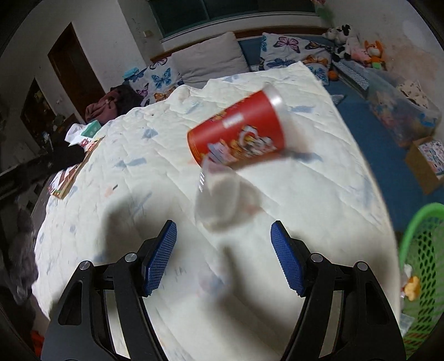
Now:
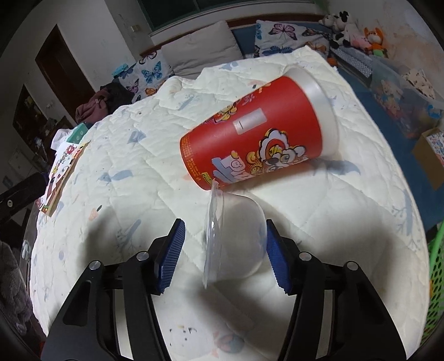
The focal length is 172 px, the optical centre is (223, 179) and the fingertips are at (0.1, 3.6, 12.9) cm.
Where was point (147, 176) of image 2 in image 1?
[158, 162]
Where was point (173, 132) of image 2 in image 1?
[181, 130]
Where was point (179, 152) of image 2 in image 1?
[185, 146]
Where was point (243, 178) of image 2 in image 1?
[229, 160]
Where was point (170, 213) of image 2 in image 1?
[176, 187]
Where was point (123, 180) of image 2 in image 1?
[137, 166]
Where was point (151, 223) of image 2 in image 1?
[160, 195]
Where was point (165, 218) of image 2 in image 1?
[172, 191]
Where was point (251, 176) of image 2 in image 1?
[235, 159]
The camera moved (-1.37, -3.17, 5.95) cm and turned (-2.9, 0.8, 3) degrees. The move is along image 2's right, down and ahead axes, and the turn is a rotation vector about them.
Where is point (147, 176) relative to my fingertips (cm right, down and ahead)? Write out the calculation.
Match in image 1: (158, 162)
Lens distortion: small
With the camera's turn undone = (158, 162) rotated by (2.9, -0.8, -3) degrees = (154, 157)
Disparity in y = 157 − 176 = -19 px
Pixels from centre = 157 − 179 = -22 px
Depth = (focal length × move down − pixels from centre × move ahead) ÷ disparity = (172 × (-3.17) − (-22) × 5.95) ÷ (-19) = (-545.24 − (-130.9)) ÷ (-19) = -414.34 ÷ (-19) = 21.8 cm
Right of the camera ≈ -10.4 cm
Down from the camera ≈ -0.3 cm
Offset = (right, down, depth) − fingertips = (-10.4, -0.3, 21.8) − (0.1, 3.6, 12.9) = (-10.5, -3.9, 8.9) cm
Between the fingers? no
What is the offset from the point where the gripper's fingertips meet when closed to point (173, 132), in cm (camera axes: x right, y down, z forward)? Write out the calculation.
Match in image 1: (181, 130)
Lens distortion: small
With the camera's turn undone = (181, 130) rotated by (2.9, -0.8, -3) degrees = (175, 123)
Disparity in y = 123 − 132 = -9 px, too small to triangulate
Estimated depth ≈ 25.4 cm
Right of the camera ≈ -7.9 cm
Down from the camera ≈ -7.4 cm
Offset = (right, down, depth) − fingertips = (-7.9, -7.4, 25.4) − (0.1, 3.6, 12.9) = (-8.0, -11.0, 12.5) cm
Between the fingers? no
